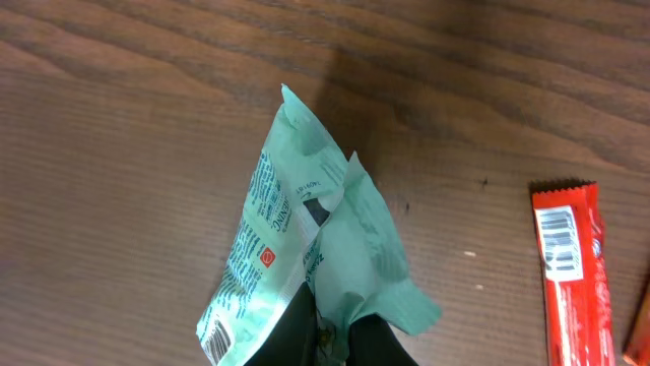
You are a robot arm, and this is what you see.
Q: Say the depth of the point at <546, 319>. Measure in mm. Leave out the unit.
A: 160
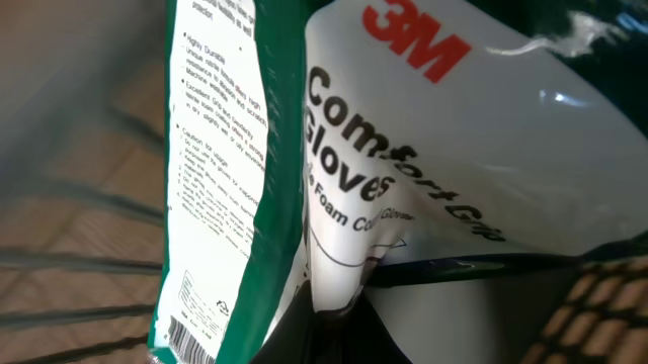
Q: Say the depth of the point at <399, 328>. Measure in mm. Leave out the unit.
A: 267
